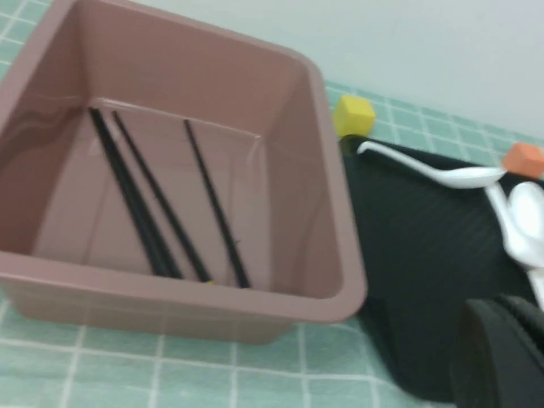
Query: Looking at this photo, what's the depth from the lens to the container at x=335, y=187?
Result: Approximately 14 in.
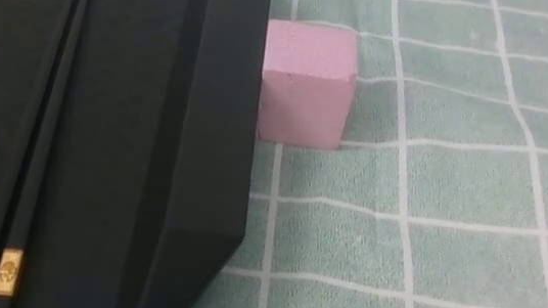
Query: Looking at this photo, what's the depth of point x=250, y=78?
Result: Approximately 14 in.
